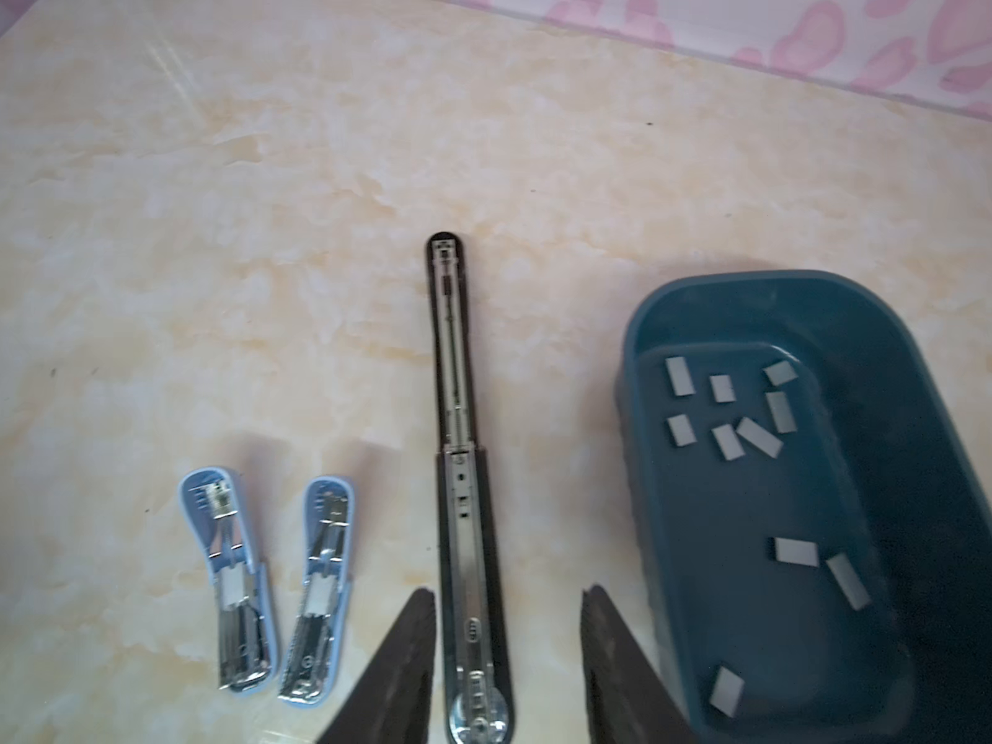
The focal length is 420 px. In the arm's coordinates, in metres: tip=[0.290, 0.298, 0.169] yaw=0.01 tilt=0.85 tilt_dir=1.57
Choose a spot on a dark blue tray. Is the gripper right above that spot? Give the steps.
Dark blue tray: pixel (929, 668)
Spot straight below the gripper: (500, 576)
Error right in the image ≈ 0.227 m
Error up in the image ≈ -0.042 m
Image right, in the arm's axes = (cos(yaw), sin(yaw)) = (cos(0.01), sin(0.01)) = (1.000, 0.010)
Image up, in the arm's axes = (-sin(yaw), cos(yaw)) = (-0.010, 1.000)
Move = error right × image right + error up × image up = 0.227 × (1.000, 0.010) + (-0.042) × (-0.010, 1.000) = (0.227, -0.040) m
Goal = tip + move = (0.290, 0.298) + (0.227, -0.040) = (0.517, 0.258) m
Distance to move = √(0.227² + (-0.040)²) = 0.230 m
Lined up (within 0.02 m)? 0.230 ≥ 0.02, so no
